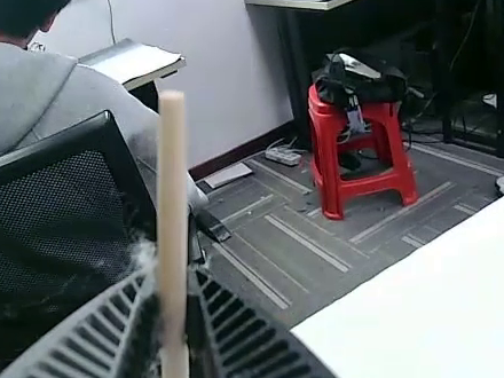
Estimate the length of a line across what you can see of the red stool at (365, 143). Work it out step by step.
True span ~ 29.5 cm
Endpoints: (314, 155), (399, 136)
Span in the image = sqrt((399 - 314)**2 + (155 - 136)**2) = 87 px
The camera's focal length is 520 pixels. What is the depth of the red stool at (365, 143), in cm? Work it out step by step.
Distance from the camera = focal length * true span / span in the image = 520 * 29.5 / 87 = 176.3 cm
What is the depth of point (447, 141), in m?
2.16
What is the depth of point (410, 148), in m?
2.21
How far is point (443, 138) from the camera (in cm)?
219.6
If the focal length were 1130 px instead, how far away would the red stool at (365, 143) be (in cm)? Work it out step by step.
Distance from the camera = focal length * true span / span in the image = 1130 * 29.5 / 87 = 383.2 cm
